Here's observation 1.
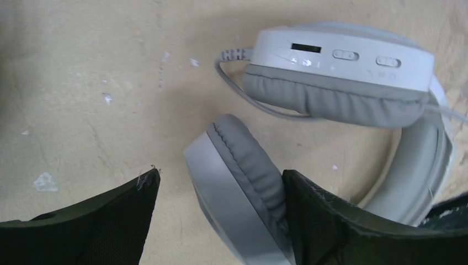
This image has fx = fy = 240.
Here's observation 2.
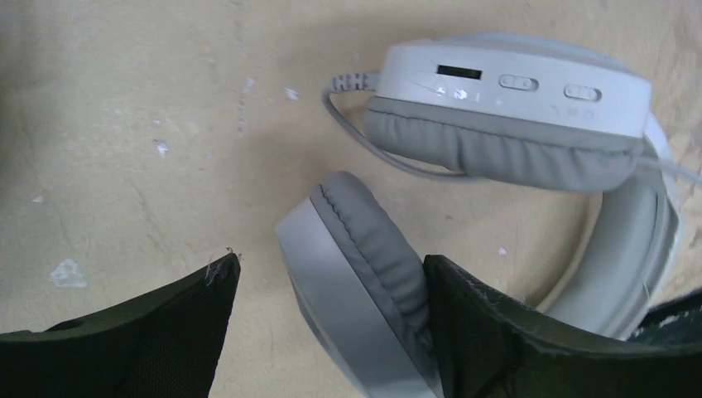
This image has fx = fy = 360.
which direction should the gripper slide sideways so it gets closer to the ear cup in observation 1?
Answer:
Right
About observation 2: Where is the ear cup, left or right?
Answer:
Right
